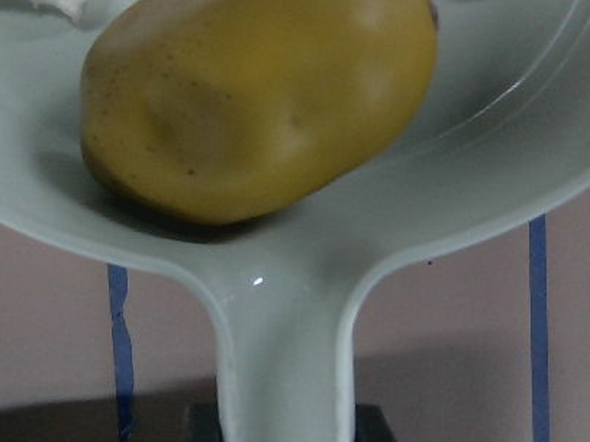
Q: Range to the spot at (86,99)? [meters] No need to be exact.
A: 0.16
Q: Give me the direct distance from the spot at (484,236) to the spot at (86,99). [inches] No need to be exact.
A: 4
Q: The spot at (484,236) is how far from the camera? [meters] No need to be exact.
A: 0.15
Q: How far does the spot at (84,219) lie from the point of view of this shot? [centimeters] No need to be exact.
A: 15
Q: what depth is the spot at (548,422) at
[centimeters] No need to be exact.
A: 41
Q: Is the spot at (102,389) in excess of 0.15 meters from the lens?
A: Yes
